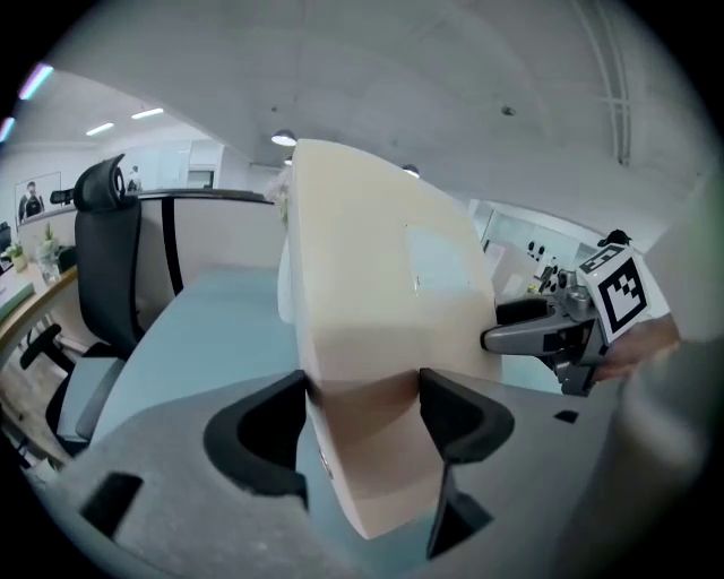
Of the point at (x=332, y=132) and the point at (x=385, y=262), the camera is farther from the point at (x=332, y=132).
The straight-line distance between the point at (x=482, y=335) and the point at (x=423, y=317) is 8.7 cm.
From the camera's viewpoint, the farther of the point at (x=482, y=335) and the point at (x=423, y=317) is the point at (x=482, y=335).
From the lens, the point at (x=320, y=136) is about 426.2 cm away.
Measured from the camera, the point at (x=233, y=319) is 33.6 cm away.
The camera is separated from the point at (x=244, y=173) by 468.8 cm.
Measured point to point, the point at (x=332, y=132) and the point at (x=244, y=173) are 335.1 cm apart.
